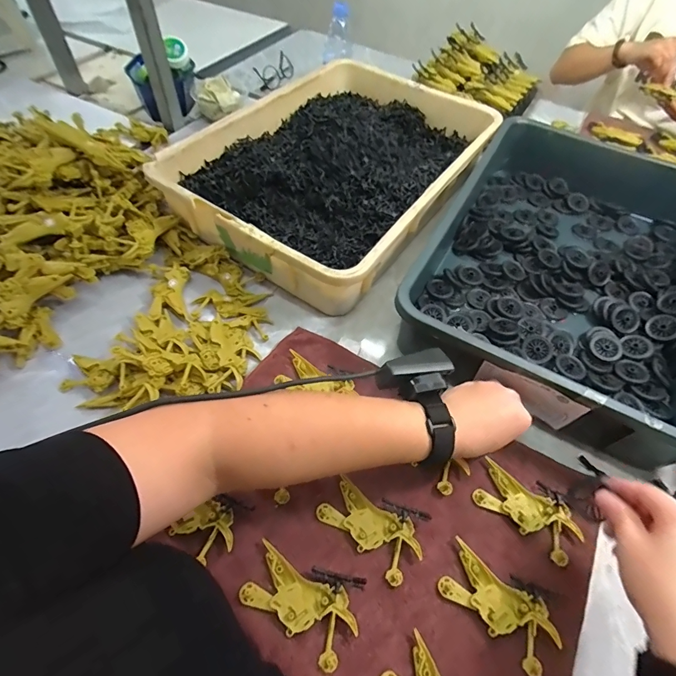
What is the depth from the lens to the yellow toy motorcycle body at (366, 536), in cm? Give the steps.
Edge pixels: (339, 482), (422, 558)
Physical span across the line of sight: about 11.0 cm
Span in the image = sqrt((422 - 339)^2 + (558 - 482)^2) = 113 px
Focal length: about 380 px
Distance from the camera = focal length * physical span / span in the image = 380 * 11.0 / 113 = 37.0 cm
